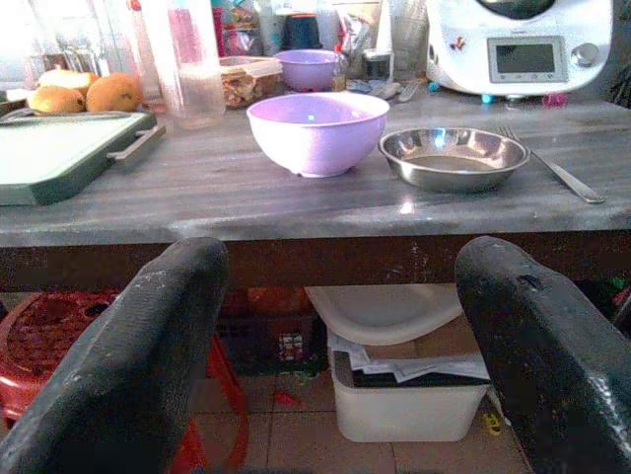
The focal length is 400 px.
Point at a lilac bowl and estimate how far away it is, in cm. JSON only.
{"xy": [316, 133], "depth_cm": 33.8}
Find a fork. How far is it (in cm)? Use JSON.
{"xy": [582, 190], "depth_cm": 34.9}
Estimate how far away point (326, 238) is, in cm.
32.7
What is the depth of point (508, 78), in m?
0.639
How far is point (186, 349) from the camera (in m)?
0.073
